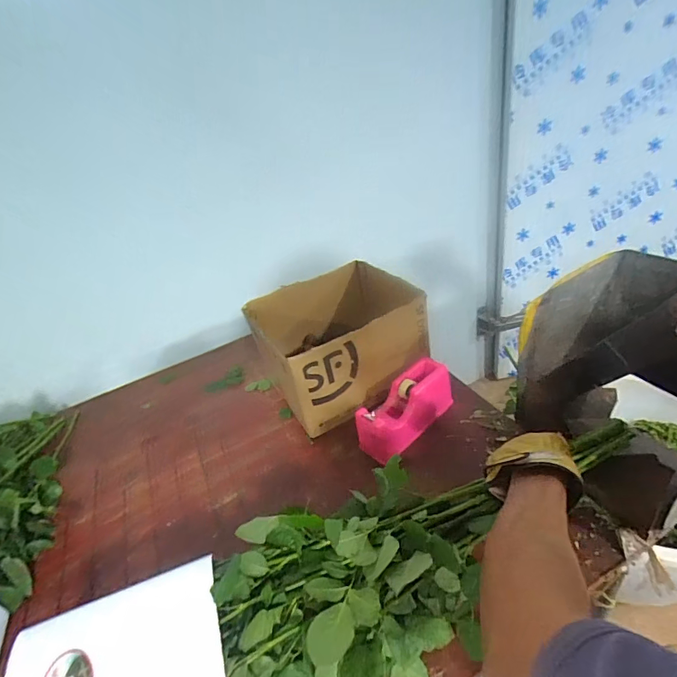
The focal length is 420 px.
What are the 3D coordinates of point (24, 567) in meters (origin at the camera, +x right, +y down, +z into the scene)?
(-0.500, 0.364, 0.666)

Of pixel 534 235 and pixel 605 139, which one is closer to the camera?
pixel 605 139

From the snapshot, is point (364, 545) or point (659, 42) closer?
point (364, 545)

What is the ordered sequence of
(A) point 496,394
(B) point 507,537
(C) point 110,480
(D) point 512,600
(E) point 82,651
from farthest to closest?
(A) point 496,394
(C) point 110,480
(E) point 82,651
(B) point 507,537
(D) point 512,600

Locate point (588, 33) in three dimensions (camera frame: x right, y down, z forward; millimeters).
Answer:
(666, -812, 1115)

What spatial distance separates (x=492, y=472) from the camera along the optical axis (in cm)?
48.6

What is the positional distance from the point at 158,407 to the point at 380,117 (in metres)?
0.819

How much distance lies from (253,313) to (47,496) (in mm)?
512

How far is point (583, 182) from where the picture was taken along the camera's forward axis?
1.308 m

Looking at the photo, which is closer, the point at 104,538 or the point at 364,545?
the point at 364,545

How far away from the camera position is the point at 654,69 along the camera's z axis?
1.135 metres

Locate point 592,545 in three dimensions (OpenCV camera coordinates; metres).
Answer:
(0.337, 0.275, 0.556)

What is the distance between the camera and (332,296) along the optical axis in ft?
3.173

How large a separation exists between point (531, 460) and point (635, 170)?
126.4cm

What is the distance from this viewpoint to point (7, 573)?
0.625m

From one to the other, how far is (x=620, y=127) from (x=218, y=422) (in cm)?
137.5

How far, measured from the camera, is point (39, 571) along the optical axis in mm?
680

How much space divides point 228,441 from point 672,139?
1.500 meters

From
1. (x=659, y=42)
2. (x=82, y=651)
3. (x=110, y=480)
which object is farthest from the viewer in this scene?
(x=659, y=42)

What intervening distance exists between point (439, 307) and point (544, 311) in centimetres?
97.4

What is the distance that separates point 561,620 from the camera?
0.884ft

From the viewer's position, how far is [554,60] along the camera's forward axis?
1.133 m

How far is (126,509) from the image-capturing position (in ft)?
2.433
